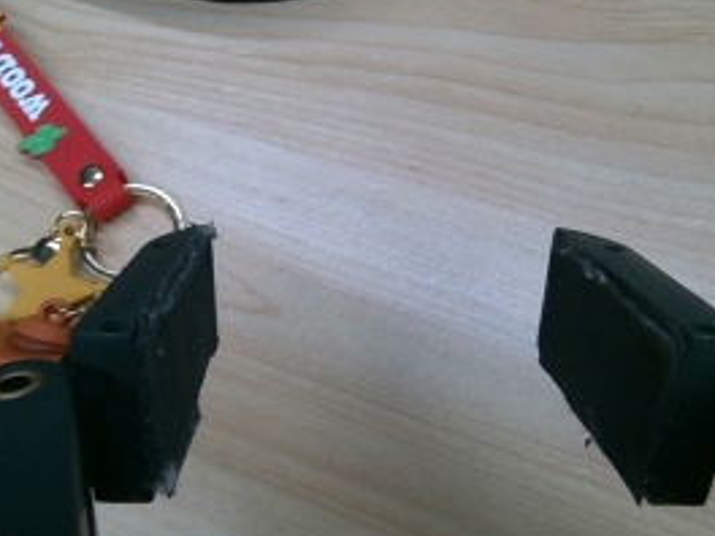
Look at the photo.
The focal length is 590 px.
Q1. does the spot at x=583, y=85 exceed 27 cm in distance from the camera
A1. No.

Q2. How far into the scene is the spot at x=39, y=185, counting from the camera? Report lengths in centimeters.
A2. About 17.3 cm.

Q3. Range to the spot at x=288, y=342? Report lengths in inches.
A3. About 6.2 in.

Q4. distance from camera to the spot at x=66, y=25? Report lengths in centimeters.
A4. About 19.6 cm.

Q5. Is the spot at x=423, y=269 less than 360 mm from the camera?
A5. Yes.

